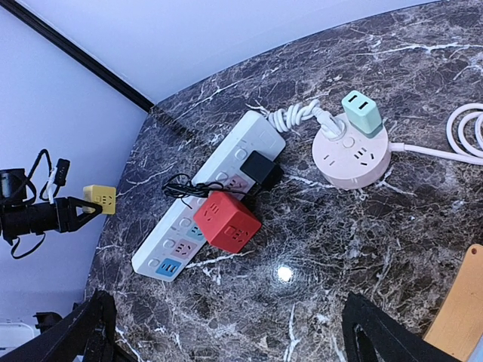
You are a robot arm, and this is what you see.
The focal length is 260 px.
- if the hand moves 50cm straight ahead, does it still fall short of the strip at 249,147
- no
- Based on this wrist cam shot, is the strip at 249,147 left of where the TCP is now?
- no
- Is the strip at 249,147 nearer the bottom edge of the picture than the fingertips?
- no
